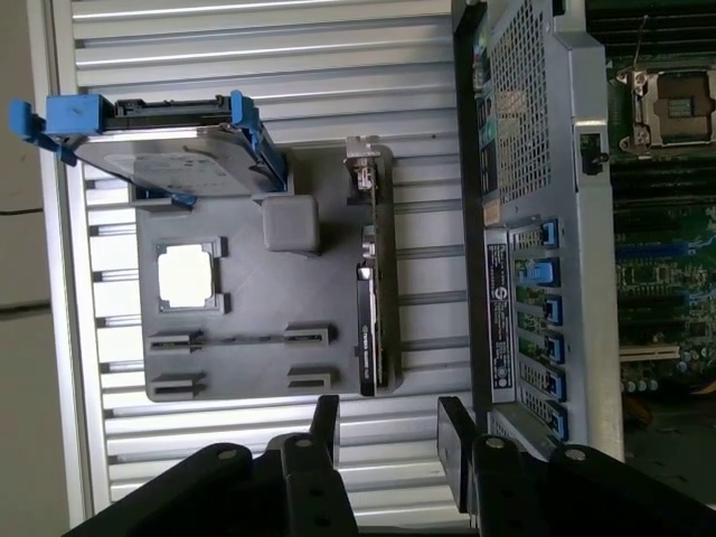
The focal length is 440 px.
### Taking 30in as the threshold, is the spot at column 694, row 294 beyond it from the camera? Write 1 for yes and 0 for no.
0

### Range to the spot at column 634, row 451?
28.0cm

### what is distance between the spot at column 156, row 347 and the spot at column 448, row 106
31.2cm

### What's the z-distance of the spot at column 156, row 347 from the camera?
35.0cm

